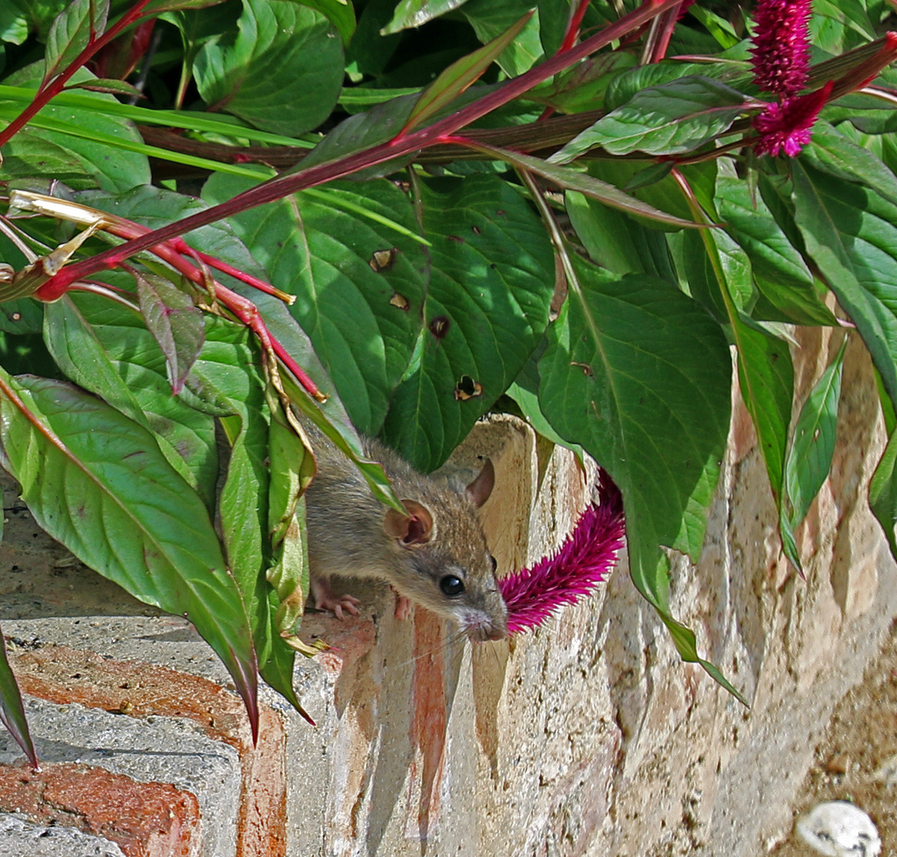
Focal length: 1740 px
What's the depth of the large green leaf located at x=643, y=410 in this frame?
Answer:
Estimated at 18.8 in.
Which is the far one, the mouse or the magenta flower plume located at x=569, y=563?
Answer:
The mouse, it's more distant.
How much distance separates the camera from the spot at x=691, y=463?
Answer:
It's 18.7 in away.
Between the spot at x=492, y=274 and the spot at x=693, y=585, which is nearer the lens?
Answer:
The spot at x=492, y=274, I think.
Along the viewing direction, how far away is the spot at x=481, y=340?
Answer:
Maybe 19.9 in.
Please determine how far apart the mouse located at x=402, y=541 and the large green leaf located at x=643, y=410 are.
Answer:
About 6.4 in, straight-line.
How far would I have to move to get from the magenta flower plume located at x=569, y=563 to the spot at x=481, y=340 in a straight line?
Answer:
Close to 3.0 in.
